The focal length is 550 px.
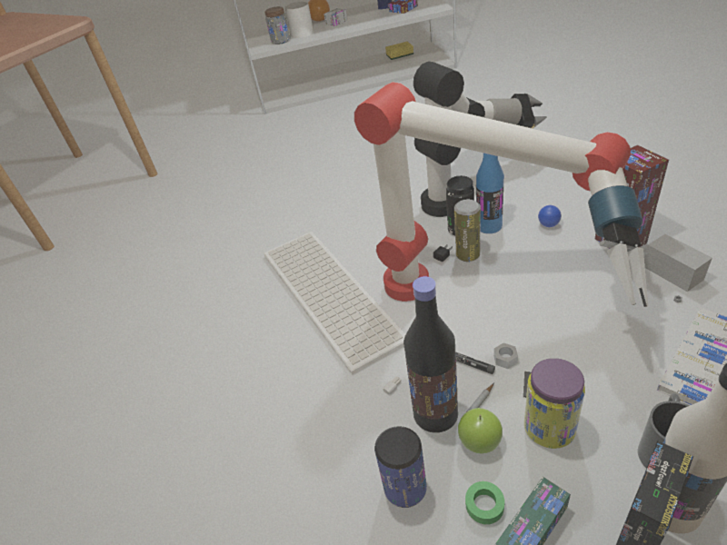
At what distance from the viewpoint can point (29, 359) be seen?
1.16 metres

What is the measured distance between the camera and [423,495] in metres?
0.81

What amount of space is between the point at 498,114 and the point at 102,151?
133.8cm

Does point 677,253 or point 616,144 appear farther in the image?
point 677,253

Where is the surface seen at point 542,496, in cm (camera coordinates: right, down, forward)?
(24.9, 31.1, 75.8)

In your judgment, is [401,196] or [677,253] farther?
[677,253]

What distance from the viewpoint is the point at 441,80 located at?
3.641 ft

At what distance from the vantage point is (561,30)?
2.11 metres

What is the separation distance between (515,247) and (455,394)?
0.47m

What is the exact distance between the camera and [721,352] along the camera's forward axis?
3.016ft

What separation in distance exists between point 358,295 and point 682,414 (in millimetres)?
642

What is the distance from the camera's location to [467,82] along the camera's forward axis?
6.167ft

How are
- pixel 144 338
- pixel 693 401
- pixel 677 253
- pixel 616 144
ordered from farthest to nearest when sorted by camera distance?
pixel 144 338, pixel 677 253, pixel 616 144, pixel 693 401

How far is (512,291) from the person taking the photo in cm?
111.4

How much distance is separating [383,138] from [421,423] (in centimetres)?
47.0

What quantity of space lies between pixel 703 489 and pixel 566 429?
191mm

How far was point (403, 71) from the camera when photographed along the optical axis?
198.6 cm

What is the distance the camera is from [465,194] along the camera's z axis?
1.19 metres

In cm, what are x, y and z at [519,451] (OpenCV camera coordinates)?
(24.3, 28.0, 85.4)

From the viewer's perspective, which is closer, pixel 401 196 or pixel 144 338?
pixel 401 196

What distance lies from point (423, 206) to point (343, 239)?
0.21 meters

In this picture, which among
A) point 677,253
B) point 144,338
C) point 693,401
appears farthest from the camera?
point 144,338

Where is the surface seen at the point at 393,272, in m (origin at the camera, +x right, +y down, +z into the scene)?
(0.061, -0.001, 1.122)
